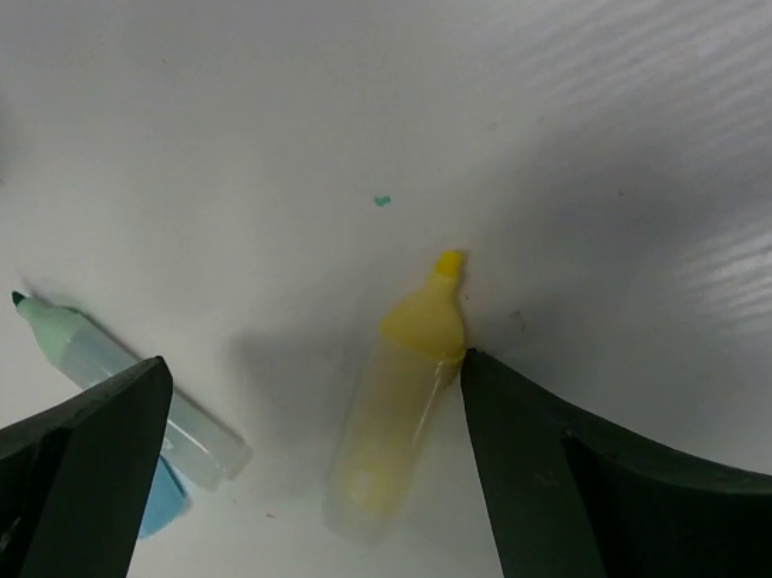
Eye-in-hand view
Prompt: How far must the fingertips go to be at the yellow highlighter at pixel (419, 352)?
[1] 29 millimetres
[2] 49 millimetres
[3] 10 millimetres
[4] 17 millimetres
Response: 1

